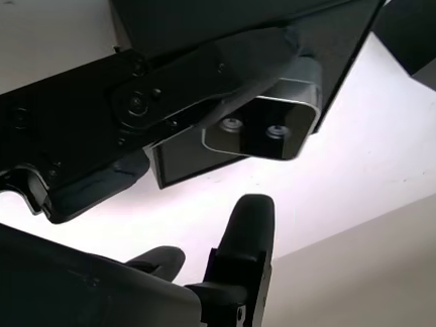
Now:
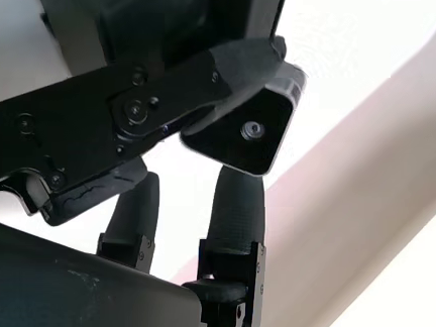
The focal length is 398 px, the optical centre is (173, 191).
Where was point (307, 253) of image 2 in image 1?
[326, 325]
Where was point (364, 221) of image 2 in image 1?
[398, 314]
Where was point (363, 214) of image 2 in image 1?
[399, 307]
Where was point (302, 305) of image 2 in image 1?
out of view
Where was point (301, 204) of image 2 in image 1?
[337, 274]
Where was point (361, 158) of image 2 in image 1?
[416, 250]
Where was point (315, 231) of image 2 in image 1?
[342, 306]
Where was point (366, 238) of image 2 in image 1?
out of view
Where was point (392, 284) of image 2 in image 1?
out of view
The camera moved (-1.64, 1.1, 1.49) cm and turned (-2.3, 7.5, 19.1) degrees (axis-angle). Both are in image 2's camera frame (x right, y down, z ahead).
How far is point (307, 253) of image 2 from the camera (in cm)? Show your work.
Same point in image 1: (326, 325)
Lens distortion: small
Corrected for the turn = (326, 325) rotated by (2.3, -7.5, -19.1) degrees = (299, 256)
Shift in x = 299 - 307 = -8 px, too small to triangulate
Depth ≈ 112.3 cm
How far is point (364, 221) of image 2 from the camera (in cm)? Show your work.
Same point in image 1: (398, 314)
Lens distortion: small
Corrected for the turn = (398, 314) rotated by (2.3, -7.5, -19.1) degrees = (356, 224)
Shift in x = 356 - 364 = -8 px, too small to triangulate
Depth ≈ 113.6 cm
